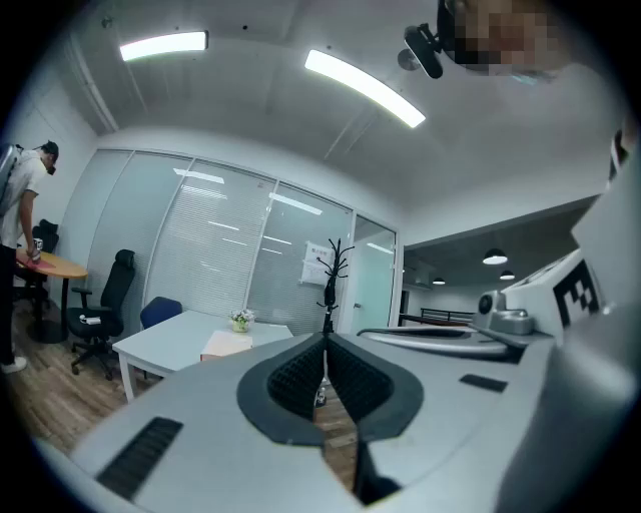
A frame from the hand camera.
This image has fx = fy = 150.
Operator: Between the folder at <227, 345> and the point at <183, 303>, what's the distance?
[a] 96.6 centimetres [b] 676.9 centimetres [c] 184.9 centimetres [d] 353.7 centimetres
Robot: [a]
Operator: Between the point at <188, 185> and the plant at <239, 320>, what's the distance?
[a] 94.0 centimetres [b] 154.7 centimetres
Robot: [b]
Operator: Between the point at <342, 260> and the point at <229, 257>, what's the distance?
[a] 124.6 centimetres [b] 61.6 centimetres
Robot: [a]
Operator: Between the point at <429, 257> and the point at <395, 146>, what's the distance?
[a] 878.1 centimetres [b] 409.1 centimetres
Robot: [b]
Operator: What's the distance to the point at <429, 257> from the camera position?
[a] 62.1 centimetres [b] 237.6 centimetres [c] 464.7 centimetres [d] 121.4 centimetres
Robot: [c]
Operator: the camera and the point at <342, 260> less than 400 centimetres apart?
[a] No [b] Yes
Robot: [b]
